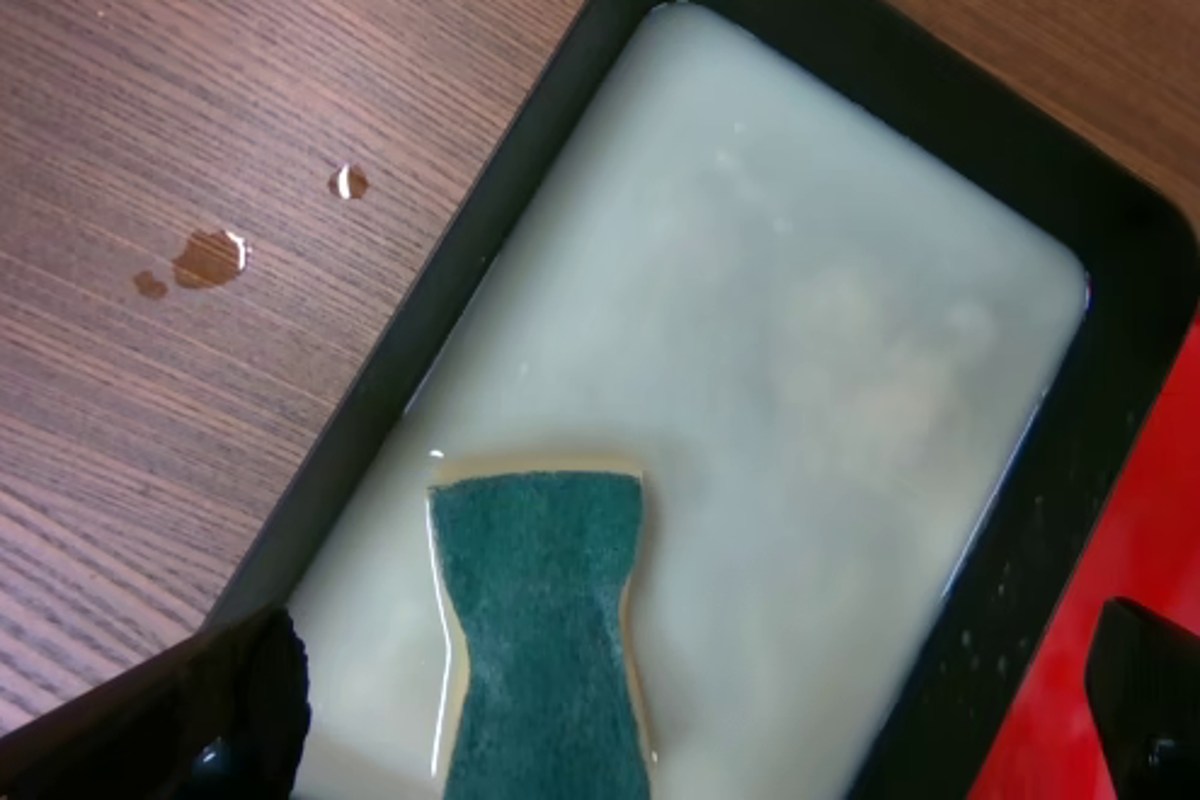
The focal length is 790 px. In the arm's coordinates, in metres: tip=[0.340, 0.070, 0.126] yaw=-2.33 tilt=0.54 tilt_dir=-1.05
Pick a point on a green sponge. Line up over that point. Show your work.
Green sponge: at (536, 524)
Spot straight below the gripper: (620, 524)
Error right in the picture ≈ -0.021 m
Error up in the picture ≈ 0.001 m
Picture right, in the arm's axes = (cos(yaw), sin(yaw)) = (cos(-2.33), sin(-2.33)) = (-0.688, -0.725)
Picture up, in the arm's axes = (-sin(yaw), cos(yaw)) = (0.725, -0.688)
Move = error right × picture right + error up × picture up = -0.021 × (-0.688, -0.725) + 0.001 × (0.725, -0.688) = (0.015, 0.015) m
New position = tip + move = (0.340, 0.070) + (0.015, 0.015) = (0.355, 0.085) m
Length of the move = √(0.015² + 0.015²) = 0.021 m
Lined up already (within 0.02 m)? 0.021 ≥ 0.02, so no
